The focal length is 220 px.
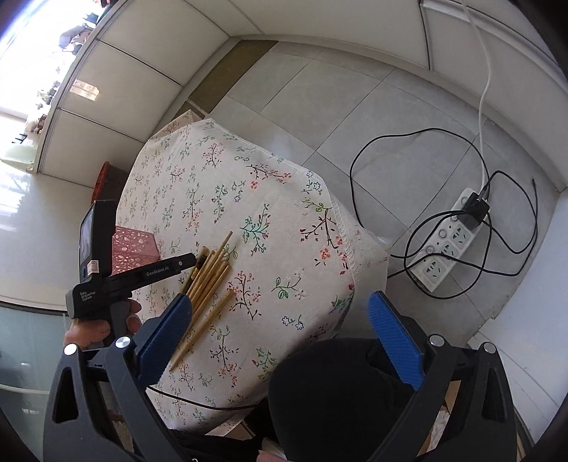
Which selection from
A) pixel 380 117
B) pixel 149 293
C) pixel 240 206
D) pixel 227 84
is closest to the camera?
pixel 240 206

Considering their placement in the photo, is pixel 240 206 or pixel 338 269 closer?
pixel 338 269

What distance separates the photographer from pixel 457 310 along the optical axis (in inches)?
11.69

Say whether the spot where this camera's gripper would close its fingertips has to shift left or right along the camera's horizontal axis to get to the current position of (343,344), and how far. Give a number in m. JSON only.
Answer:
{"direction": "right", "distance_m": 0.055}

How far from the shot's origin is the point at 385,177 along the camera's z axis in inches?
16.53

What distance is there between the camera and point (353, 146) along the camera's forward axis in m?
0.470

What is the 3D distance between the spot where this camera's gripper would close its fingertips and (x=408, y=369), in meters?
0.084

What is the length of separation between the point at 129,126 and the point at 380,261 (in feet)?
4.385

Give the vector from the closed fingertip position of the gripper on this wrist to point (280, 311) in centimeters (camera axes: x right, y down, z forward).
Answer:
(-0.1, 4.1, 8.3)

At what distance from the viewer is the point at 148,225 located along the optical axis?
1.340 feet

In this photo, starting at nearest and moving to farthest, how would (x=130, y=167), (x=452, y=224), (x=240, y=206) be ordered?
(x=240, y=206) < (x=452, y=224) < (x=130, y=167)

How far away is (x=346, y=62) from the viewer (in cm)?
51.3

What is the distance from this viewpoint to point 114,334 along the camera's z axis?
15.5 centimetres

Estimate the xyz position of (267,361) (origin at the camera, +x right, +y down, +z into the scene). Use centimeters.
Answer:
(-1.4, 13.7, 21.0)

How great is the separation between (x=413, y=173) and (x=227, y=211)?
1.241ft

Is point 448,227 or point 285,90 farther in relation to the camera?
point 285,90

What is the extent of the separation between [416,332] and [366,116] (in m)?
0.537

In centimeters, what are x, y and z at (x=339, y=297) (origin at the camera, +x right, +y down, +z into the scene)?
(5.3, 5.6, 18.6)

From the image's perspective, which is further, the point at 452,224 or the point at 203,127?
the point at 203,127

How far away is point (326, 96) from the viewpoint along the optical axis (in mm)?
533

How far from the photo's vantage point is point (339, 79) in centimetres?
51.9

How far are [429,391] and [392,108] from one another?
22.69 inches

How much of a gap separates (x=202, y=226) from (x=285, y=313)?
17.4 centimetres

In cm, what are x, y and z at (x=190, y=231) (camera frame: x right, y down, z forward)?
(-13.7, -0.6, 31.4)

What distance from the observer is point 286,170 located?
269 mm

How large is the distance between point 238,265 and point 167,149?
368 millimetres

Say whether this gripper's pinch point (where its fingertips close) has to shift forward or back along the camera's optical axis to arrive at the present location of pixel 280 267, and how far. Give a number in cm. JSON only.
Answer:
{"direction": "forward", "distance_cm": 9.2}
